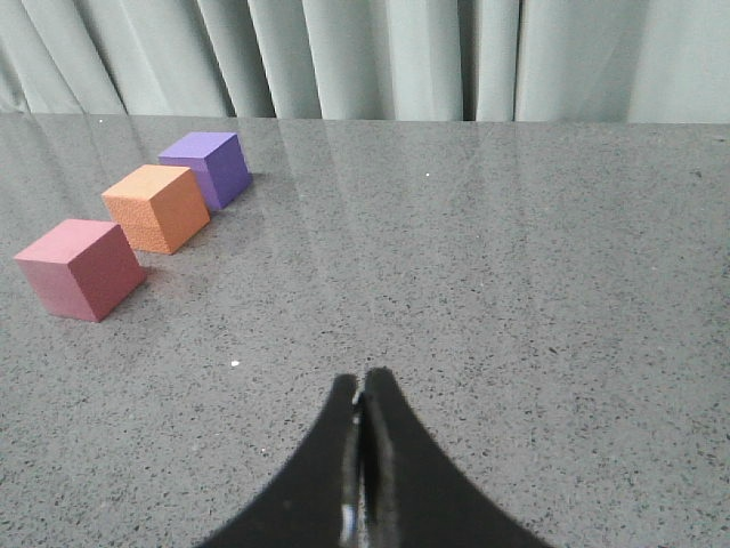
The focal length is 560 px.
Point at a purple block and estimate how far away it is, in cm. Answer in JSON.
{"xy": [213, 154], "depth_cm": 56.5}
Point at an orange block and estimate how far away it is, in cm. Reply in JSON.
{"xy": [157, 204], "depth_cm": 50.3}
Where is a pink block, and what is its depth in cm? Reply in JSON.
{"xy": [82, 268], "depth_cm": 43.6}
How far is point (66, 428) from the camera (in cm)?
36.7
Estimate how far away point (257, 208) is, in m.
0.58
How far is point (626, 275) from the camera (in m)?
0.40
